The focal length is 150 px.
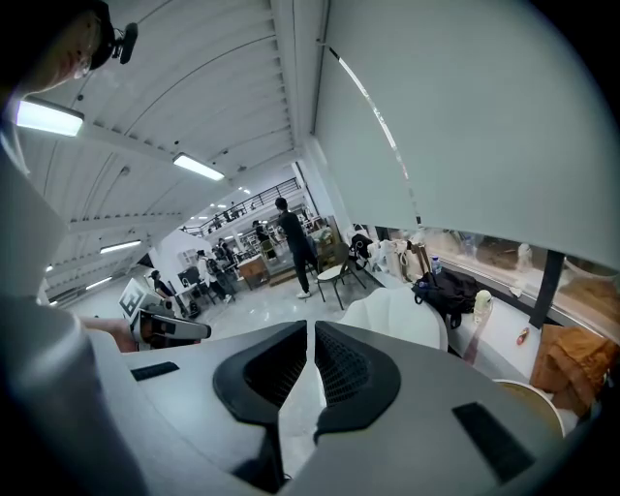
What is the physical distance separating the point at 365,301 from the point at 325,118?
2238mm

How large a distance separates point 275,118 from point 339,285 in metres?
3.03

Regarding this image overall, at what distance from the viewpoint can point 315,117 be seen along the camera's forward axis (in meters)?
1.94

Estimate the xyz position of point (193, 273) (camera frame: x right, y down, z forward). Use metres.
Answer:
(-3.924, 0.836, 3.999)

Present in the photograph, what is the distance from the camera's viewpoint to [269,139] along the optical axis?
2580 mm

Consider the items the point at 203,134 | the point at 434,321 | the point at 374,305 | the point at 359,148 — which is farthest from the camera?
the point at 203,134

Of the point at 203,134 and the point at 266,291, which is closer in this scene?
the point at 203,134

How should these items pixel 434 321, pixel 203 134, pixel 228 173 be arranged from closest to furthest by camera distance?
pixel 434 321
pixel 203 134
pixel 228 173

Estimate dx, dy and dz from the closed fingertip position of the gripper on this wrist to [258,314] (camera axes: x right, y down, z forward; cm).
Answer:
(-97.0, 113.4, 230.0)

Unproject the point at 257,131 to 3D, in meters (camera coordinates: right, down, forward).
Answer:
(-0.997, -2.108, 2.129)

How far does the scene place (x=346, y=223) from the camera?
2792 mm

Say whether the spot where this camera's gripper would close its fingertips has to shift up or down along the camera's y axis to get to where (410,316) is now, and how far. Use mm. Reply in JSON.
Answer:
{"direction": "down", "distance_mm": 304}

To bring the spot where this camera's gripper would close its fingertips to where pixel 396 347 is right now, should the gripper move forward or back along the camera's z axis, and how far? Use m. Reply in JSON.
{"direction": "back", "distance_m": 0.043}

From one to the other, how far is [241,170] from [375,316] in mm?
3198

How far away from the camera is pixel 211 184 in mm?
3145

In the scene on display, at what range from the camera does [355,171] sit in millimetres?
1612

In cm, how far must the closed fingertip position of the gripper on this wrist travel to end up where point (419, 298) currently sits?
78.6

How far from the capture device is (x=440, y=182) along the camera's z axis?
0.60 m

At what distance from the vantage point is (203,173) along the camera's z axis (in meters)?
2.02

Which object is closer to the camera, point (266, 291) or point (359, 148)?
point (359, 148)

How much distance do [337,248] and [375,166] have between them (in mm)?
1102

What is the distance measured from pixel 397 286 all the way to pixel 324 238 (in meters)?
1.78

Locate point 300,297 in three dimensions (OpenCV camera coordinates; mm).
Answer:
(-199, 837, 2385)

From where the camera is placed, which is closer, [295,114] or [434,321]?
[434,321]

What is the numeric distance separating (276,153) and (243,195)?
6.139ft

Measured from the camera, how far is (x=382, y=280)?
5.206ft

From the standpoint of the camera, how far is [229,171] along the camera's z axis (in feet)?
9.76
